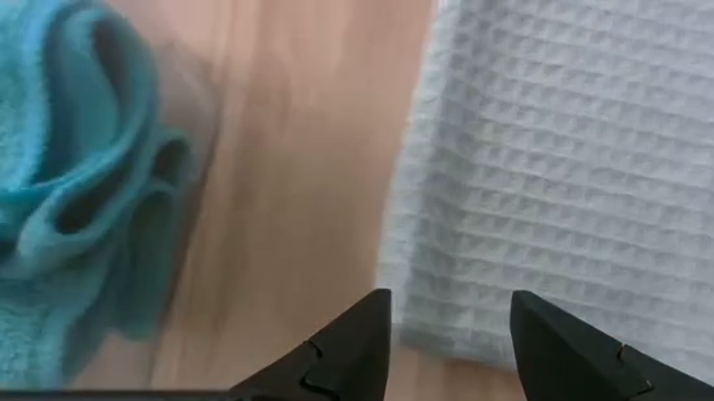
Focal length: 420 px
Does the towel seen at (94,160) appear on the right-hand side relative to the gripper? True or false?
false

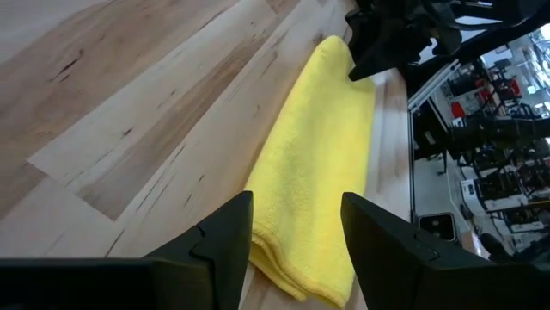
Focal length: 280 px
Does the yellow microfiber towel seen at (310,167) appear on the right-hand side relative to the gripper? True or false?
true

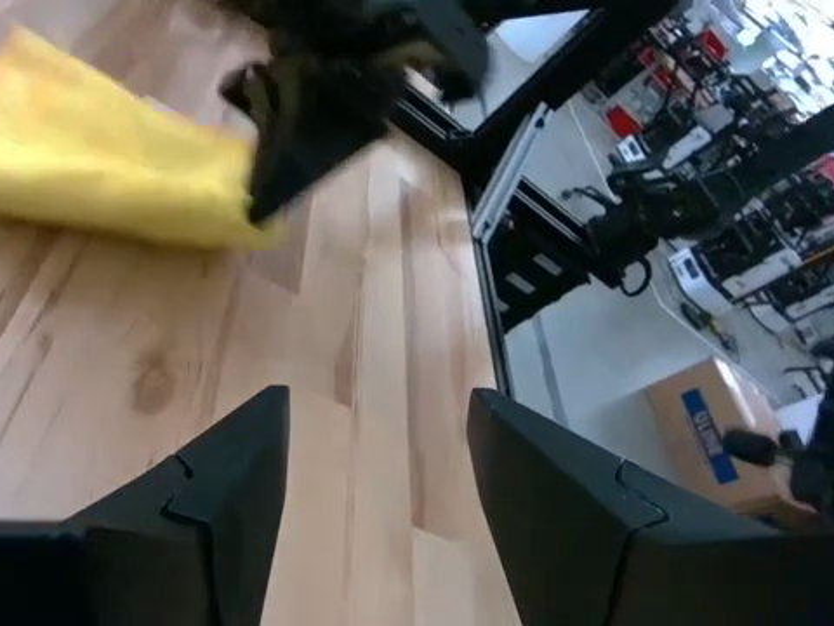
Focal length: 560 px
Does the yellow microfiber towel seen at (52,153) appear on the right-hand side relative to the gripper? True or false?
false

